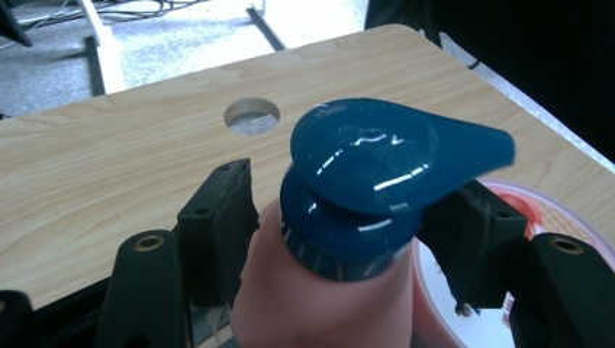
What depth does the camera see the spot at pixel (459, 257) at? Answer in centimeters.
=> The camera is 8.1 cm from the spot at pixel (459, 257).
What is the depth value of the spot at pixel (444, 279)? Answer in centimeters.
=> Estimated at 12.8 cm.
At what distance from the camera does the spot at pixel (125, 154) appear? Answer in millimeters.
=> Somewhere near 249 mm.
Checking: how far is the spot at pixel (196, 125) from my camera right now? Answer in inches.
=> It's roughly 10.8 in from the lens.
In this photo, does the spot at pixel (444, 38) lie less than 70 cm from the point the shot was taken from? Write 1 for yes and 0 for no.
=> 0
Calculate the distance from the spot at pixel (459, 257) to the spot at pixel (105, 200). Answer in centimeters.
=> I'd say 23.2 cm.
